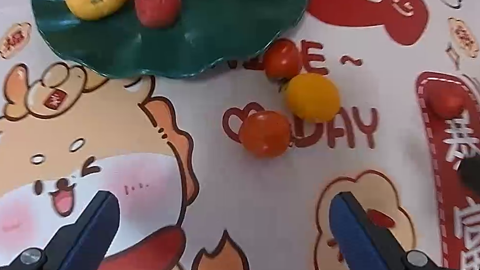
For a 7 centimetres opening, is the red tomato near (x=264, y=134) narrow enough? Return a boolean.
true

Of the two, the red tomato near (x=264, y=134) and the green plate, which one is farther back?
the green plate

How far off is the green plate near (x=223, y=23) from the small red fruit near (x=158, y=1)? No need to be exact. Spell it out.
five centimetres

